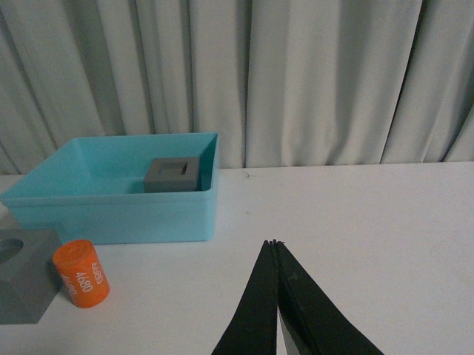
Query: wondering how long the orange cylinder @ (76, 260) is
Give it in millimetres.
Result: 91 millimeters.
Query: What depth would a depth sensor at the camera report for the orange cylinder @ (76, 260), in millimetres?
Result: 348 millimeters.
